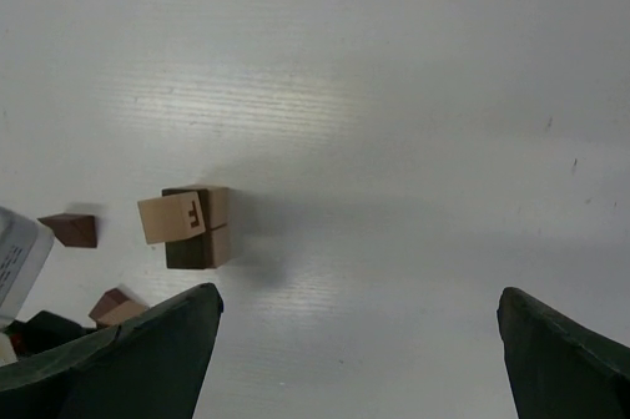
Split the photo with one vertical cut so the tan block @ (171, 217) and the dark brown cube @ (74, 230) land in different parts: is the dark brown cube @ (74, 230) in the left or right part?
Left
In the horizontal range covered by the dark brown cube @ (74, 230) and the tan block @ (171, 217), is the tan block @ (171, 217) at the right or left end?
Right
